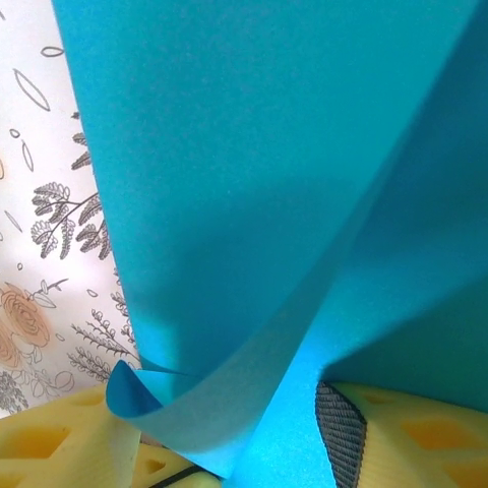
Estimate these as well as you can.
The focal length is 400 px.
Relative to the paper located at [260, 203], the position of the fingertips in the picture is lower.
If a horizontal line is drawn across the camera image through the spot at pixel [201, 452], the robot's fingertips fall above it.
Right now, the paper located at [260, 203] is 0.047m from the gripper tips.
